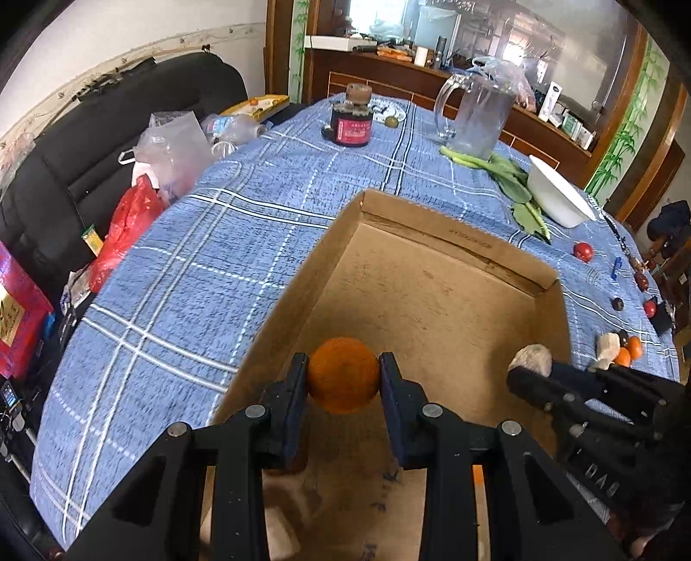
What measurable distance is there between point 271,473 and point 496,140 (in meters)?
0.502

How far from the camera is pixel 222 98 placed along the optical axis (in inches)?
32.31

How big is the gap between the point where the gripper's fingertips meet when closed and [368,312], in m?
0.063

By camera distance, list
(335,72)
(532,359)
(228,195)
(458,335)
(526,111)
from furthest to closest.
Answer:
(335,72) → (526,111) → (228,195) → (458,335) → (532,359)

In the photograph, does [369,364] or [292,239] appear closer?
[369,364]

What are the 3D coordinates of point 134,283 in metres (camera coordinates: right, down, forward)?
(-0.173, -0.006, 0.169)

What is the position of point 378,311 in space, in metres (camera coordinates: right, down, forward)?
(0.024, 0.015, 0.189)

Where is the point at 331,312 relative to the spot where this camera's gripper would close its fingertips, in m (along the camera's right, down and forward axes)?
(-0.009, -0.020, 0.055)

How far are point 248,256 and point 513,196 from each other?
0.368 metres

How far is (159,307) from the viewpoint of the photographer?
0.165 metres

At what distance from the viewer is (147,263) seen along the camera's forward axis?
0.593ft

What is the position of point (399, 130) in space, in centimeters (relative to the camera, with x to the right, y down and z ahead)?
(9.5, -27.4, 39.1)

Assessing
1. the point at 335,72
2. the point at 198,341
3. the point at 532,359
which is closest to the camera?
the point at 532,359

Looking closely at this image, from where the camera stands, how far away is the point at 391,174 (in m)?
0.297

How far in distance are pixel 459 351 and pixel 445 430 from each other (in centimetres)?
12.5

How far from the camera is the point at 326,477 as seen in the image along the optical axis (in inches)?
4.84

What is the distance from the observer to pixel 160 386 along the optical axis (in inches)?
5.39

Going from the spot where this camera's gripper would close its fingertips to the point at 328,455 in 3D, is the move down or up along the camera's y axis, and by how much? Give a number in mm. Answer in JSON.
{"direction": "down", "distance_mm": 59}

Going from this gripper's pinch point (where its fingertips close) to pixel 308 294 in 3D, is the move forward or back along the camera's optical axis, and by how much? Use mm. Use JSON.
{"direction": "forward", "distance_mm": 45}

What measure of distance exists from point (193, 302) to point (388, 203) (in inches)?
6.91

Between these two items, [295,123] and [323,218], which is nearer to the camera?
[323,218]

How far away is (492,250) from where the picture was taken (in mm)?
207

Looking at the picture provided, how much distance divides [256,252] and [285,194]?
0.242ft

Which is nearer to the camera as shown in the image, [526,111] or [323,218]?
[323,218]

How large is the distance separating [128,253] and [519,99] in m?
1.078

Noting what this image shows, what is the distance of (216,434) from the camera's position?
67mm

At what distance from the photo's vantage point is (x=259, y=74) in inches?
38.50
